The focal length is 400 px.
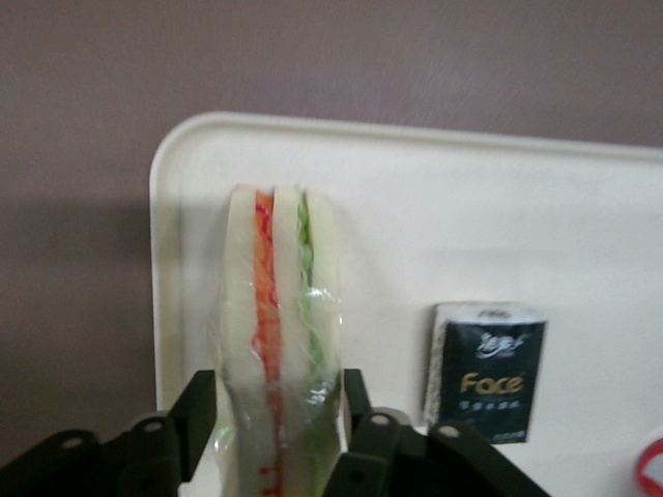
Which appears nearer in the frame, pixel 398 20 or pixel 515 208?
pixel 398 20

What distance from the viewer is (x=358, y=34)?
0.198 meters

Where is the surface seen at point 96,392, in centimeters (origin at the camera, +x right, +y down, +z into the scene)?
(-13.1, 7.7, 22.0)

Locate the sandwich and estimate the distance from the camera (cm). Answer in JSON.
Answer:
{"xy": [283, 311], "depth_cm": 15.6}

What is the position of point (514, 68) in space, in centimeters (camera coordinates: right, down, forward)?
(9.4, -9.7, 20.9)

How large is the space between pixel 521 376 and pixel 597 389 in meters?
0.070

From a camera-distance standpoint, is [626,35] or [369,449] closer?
[369,449]

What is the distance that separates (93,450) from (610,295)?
0.264m

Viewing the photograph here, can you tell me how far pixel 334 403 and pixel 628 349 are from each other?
20.3cm

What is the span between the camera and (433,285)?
0.224 metres

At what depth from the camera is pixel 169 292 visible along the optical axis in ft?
0.692

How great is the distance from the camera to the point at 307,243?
6.68 inches

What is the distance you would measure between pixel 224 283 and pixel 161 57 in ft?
0.387

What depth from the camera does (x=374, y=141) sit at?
8.17 inches

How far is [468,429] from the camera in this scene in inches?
4.26

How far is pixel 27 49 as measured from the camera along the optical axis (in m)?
0.186

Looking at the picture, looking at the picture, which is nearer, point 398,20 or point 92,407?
point 398,20

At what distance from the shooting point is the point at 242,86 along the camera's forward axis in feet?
0.649
